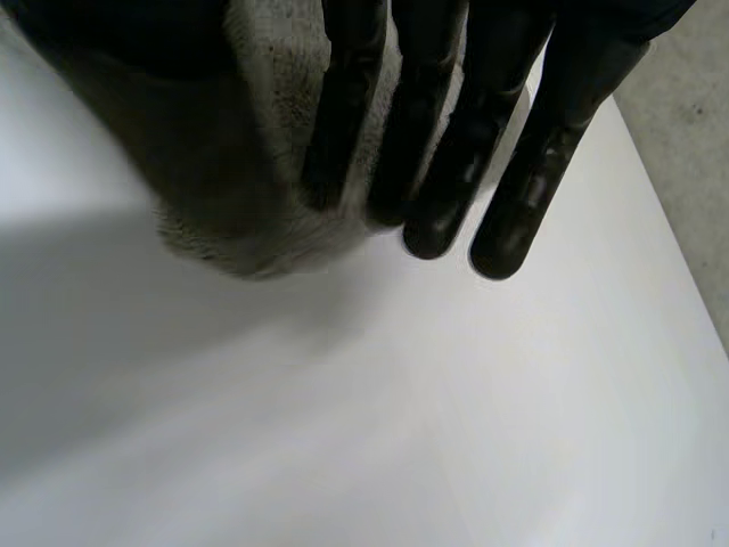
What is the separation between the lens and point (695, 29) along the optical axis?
21.07 inches

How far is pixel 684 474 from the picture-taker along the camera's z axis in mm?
416

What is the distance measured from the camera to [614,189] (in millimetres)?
532

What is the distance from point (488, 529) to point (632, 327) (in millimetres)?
292

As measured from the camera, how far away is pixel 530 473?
0.926ft

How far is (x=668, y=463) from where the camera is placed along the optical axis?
401 millimetres

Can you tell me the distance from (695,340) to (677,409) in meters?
0.14

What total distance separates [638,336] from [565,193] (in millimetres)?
161

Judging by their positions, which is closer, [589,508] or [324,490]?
[324,490]

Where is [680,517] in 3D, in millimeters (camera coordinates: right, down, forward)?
(279, 217, 388)

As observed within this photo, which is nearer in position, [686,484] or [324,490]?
[324,490]

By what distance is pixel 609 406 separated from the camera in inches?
14.34

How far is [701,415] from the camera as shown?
48.1 centimetres

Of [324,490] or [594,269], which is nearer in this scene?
[324,490]

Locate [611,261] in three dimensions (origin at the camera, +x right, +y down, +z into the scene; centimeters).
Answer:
(26.4, -0.9, 47.1)

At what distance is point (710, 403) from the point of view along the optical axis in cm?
50.6

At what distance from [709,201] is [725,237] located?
0.165ft
